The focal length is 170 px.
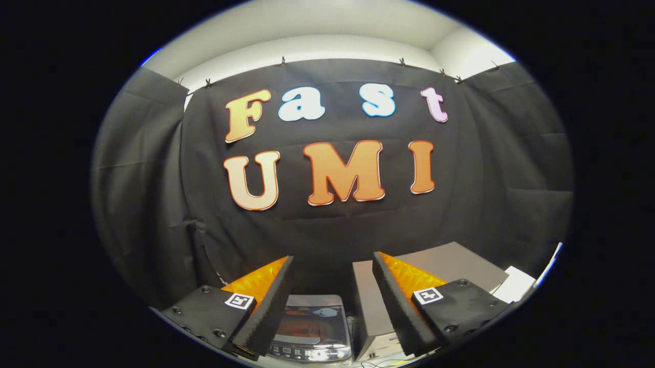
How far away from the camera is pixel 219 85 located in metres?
0.652

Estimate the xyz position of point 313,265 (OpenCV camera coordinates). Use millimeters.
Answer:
(-98, 486, 783)

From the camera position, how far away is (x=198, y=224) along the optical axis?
0.652 m

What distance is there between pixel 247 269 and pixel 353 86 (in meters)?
1.330

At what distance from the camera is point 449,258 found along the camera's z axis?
18.00 inches

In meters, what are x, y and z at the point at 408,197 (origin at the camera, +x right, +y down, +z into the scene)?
(0.370, 0.060, 0.745)

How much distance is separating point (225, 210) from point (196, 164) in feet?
1.170

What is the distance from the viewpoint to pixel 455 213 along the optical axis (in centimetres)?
75.4

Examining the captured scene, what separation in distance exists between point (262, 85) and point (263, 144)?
1.367ft

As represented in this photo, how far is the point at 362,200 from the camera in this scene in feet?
2.452

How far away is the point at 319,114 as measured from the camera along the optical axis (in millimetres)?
701

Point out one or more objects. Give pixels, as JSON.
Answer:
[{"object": "toy washing machine", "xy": [309, 326]}, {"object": "grey box", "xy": [440, 266]}]

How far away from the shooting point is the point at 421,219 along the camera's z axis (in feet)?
2.484

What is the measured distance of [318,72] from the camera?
2.192ft

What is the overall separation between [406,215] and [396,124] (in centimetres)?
51.7
